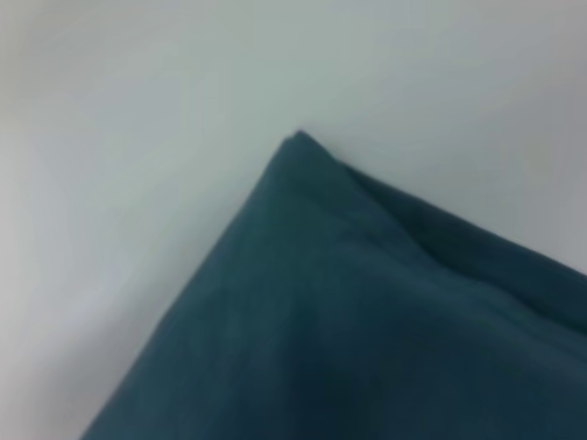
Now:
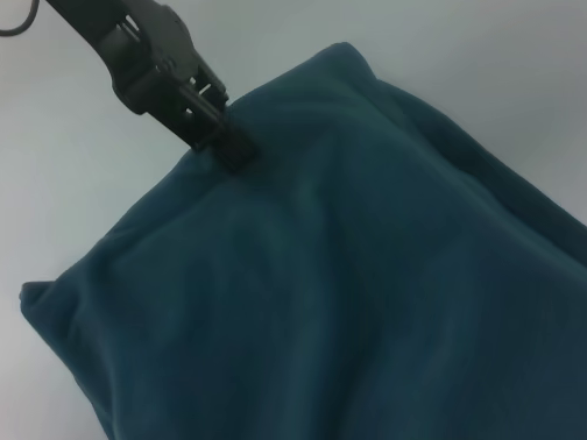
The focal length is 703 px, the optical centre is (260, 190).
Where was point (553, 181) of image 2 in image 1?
out of view
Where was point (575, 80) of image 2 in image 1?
out of view
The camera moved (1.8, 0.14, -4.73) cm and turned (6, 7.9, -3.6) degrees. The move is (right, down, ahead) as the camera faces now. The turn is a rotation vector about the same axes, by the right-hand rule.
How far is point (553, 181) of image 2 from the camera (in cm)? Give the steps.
Same point in image 1: out of view, so can't triangulate
Estimated depth ≈ 38.3 cm
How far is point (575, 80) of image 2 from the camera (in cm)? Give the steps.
Same point in image 1: out of view, so can't triangulate
Estimated depth ≈ 41.6 cm
